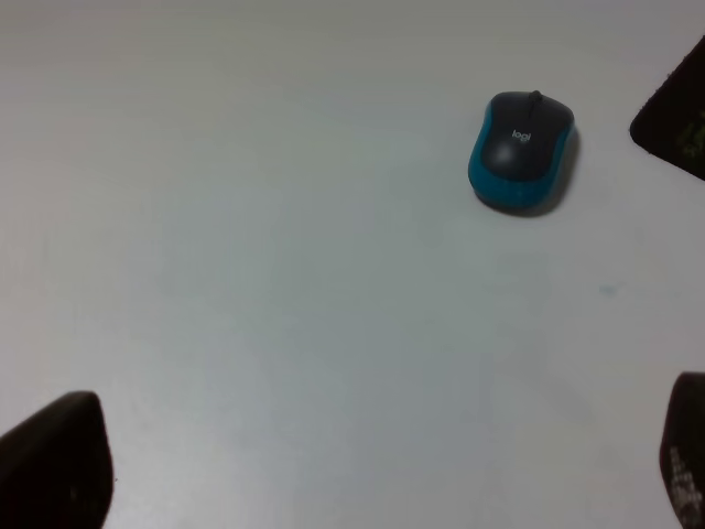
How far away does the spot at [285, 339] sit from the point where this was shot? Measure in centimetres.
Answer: 38.9 centimetres.
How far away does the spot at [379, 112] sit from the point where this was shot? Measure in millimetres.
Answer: 481 millimetres.
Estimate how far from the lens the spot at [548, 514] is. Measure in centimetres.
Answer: It's roughly 33.3 centimetres from the lens.
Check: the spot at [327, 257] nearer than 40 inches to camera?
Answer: Yep
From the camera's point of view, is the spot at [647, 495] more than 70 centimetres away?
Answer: Nope
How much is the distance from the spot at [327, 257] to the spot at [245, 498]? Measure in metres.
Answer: Roughly 0.150 metres in a straight line.
